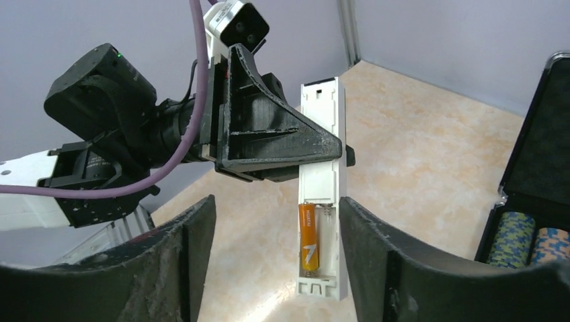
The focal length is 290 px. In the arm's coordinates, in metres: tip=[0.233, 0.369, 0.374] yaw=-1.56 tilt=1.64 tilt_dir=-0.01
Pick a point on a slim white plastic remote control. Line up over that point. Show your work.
Slim white plastic remote control: pixel (322, 114)
Where the gripper would land: (302, 250)
Error right in the picture ≈ 0.028 m
Error up in the picture ≈ 0.078 m
Picture right, in the arm's axes = (cos(yaw), sin(yaw)) = (cos(-1.56), sin(-1.56)) = (0.011, -1.000)
Picture up, in the arm's axes = (-sin(yaw), cos(yaw)) = (1.000, 0.011)
Move = error right × picture right + error up × picture up = 0.028 × (0.011, -1.000) + 0.078 × (1.000, 0.011) = (0.078, -0.027) m
New position = tip + move = (0.233, 0.369) + (0.078, -0.027) = (0.311, 0.342) m
Distance to move = √(0.078² + (-0.027)²) = 0.083 m
Lined up to begin with (within 0.02 m)? 0.083 ≥ 0.02, so no
